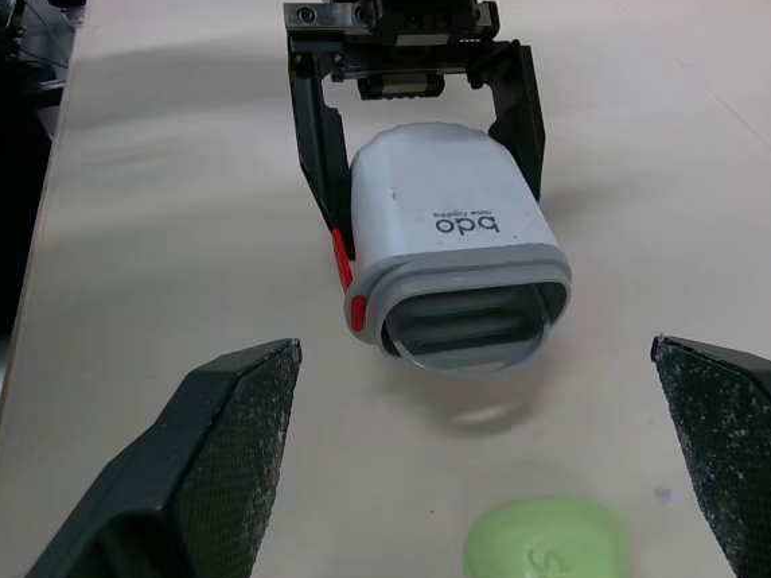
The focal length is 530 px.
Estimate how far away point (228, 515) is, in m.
0.068
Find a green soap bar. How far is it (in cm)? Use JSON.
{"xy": [546, 559], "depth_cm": 15.2}
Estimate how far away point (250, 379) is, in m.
0.076
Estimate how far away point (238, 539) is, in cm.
7.1
